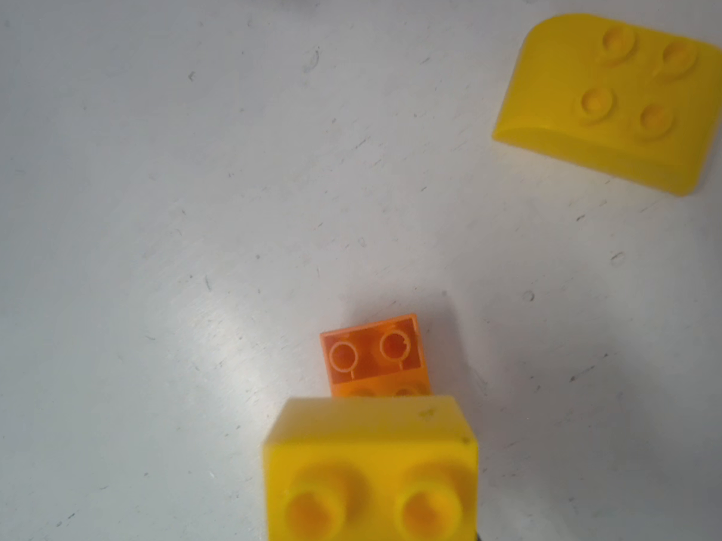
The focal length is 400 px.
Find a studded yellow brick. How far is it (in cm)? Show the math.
Position in the image: (616, 93)
Opposite edges: (516, 66), (717, 127)
Size in pixels = √((717 − 516)² + (127 − 66)²) = 210 px
Physical size ≈ 5.8 cm
Depth = focal length × physical size / size in pixels = 400 × 5.8 / 210 = 11.0 cm
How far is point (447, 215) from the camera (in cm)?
13.8
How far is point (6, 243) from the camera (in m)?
0.171
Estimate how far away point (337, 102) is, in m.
0.145
